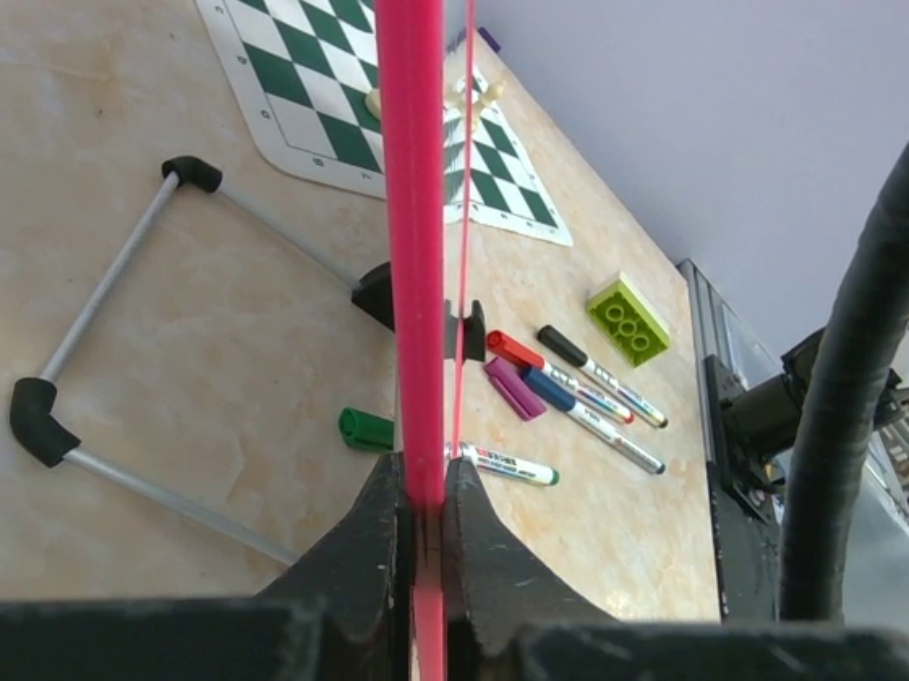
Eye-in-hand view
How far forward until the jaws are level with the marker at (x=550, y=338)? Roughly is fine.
24 centimetres along the approach axis.
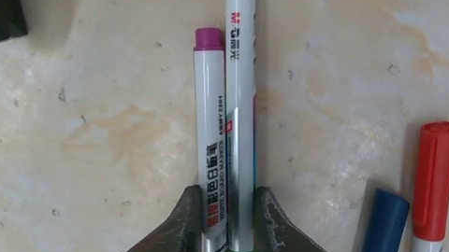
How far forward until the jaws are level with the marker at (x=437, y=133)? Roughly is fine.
1 centimetre along the approach axis.
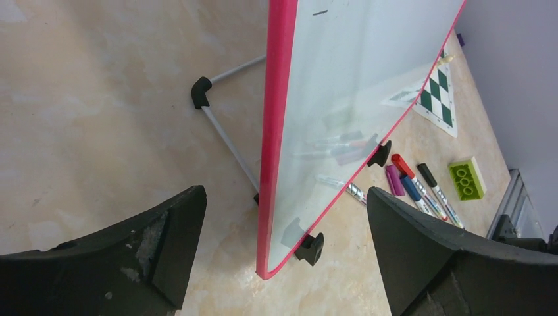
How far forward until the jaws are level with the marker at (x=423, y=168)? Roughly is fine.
17 centimetres along the approach axis.
